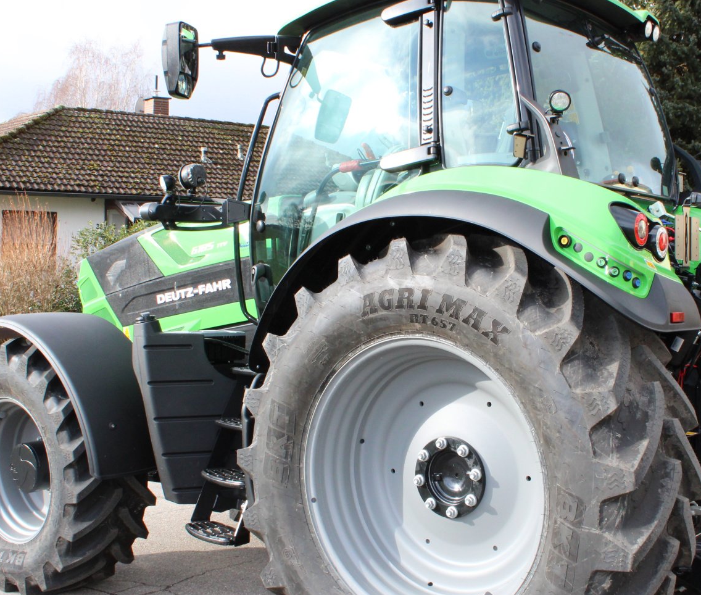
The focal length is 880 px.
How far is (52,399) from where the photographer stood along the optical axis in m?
4.05

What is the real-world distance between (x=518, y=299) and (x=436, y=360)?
1.69 ft

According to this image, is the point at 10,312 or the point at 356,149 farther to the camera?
the point at 10,312

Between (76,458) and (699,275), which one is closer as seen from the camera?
(699,275)

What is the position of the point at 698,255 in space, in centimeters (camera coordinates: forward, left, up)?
(279, -113, 14)

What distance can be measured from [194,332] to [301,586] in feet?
5.09

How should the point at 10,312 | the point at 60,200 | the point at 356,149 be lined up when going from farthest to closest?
the point at 60,200 > the point at 10,312 > the point at 356,149

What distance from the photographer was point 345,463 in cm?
308

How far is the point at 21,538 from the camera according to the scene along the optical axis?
429 centimetres

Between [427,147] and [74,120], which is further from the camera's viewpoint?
[74,120]

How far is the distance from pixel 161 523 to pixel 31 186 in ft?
62.6

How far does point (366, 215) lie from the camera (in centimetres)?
290

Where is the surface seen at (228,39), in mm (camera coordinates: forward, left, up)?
(3956, 541, 1148)

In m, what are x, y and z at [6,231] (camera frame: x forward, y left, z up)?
(18.03, 6.90, 1.32)

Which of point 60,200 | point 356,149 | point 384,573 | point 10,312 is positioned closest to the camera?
point 384,573

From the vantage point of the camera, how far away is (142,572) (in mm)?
4562

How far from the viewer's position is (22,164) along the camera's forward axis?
23.9m

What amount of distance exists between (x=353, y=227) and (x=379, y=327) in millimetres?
432

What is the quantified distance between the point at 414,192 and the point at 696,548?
167 centimetres

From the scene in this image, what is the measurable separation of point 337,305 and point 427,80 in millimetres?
1024

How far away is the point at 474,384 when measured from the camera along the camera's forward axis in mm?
2857

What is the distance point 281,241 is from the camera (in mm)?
3940

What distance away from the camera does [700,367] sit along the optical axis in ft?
10.8
